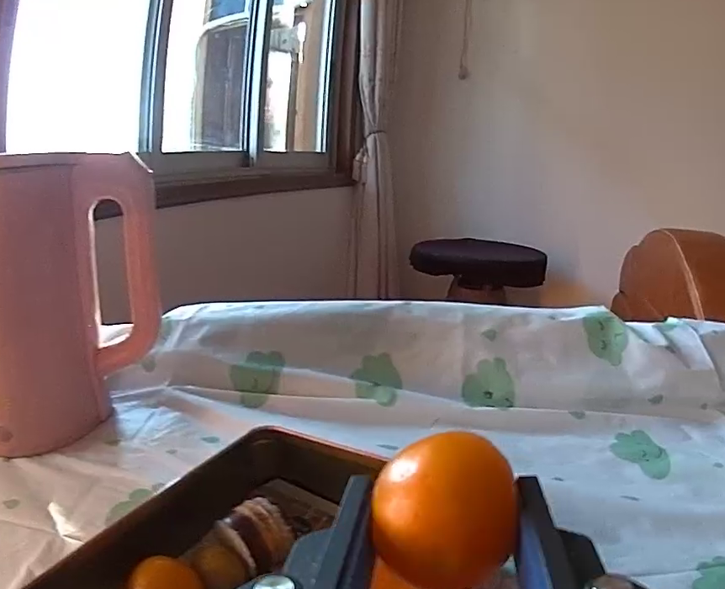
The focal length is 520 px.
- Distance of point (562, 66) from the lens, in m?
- Its depth is about 2.224 m.
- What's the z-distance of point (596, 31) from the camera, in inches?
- 83.2 in, roughly.
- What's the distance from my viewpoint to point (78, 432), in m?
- I'd estimate 0.347 m.
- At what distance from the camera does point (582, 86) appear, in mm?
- Maybe 2203 mm.
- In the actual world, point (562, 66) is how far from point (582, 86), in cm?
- roughly 14.3 cm
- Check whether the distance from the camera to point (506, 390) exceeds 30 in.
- No
